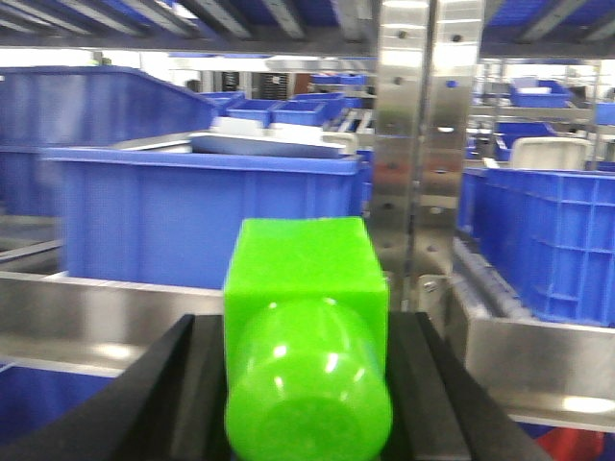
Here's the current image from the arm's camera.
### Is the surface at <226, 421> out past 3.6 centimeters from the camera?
Yes

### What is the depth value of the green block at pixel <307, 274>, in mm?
96

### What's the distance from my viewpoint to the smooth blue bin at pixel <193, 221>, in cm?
54.1

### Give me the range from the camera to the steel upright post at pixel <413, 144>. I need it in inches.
22.2

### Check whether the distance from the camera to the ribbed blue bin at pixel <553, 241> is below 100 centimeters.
Yes

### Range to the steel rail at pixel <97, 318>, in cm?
54.8

